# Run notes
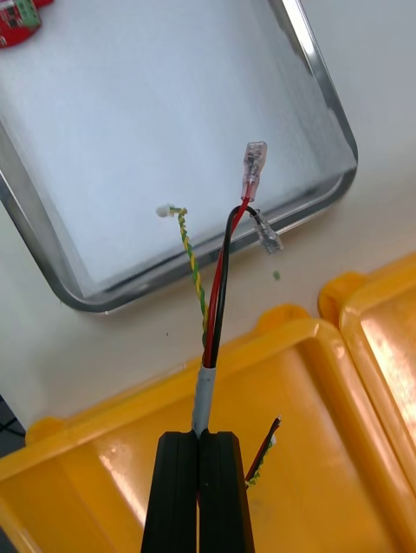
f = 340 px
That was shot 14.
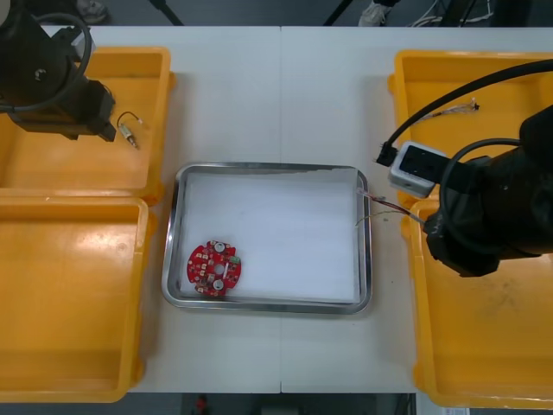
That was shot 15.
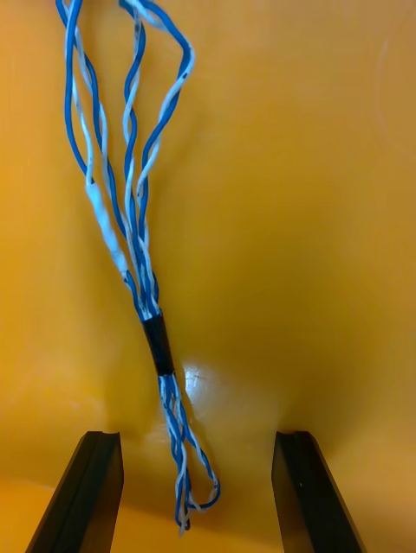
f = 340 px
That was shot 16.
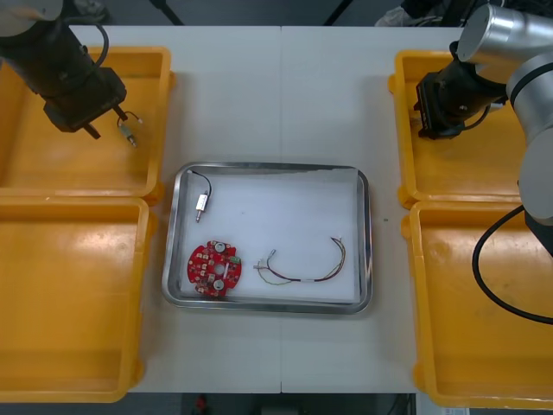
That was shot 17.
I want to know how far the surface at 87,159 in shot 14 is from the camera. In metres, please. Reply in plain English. Depth: 0.278 m.
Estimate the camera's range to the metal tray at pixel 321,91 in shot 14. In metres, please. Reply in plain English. Roughly 0.242 m.
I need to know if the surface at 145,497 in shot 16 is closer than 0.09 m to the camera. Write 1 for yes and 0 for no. 0
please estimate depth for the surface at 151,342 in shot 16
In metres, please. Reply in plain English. I'd estimate 0.090 m.
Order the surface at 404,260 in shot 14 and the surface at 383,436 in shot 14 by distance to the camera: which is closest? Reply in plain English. The surface at 383,436 in shot 14 sits closer.
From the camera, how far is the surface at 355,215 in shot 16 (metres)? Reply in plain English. Around 0.073 m.
